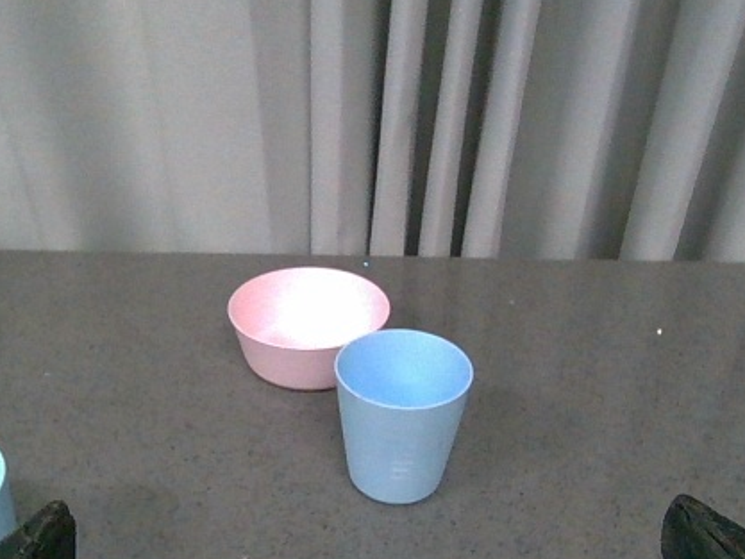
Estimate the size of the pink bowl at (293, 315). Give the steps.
Actual span ~ 10.5 cm
Edge pixels: (236, 328), (376, 328)
Apparent span = 376 - 236 = 140 px
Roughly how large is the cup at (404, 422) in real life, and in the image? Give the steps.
Actual span ~ 10.3 cm
Edge pixels: (404, 329), (404, 502)
Apparent span = 502 - 329 = 173 px
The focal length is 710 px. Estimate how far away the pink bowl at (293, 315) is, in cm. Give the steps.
Depth = focal length * actual span / apparent span = 710 * 10.5 / 140 = 53.2 cm
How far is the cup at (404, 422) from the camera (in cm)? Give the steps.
Depth = focal length * actual span / apparent span = 710 * 10.3 / 173 = 42.3 cm
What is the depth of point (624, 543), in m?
0.391
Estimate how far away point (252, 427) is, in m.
0.478
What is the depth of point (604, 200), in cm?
68.6
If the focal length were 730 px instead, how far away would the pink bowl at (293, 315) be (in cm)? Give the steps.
Depth = focal length * actual span / apparent span = 730 * 10.5 / 140 = 54.8 cm
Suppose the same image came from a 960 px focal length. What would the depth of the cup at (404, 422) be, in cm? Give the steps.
Depth = focal length * actual span / apparent span = 960 * 10.3 / 173 = 57.2 cm
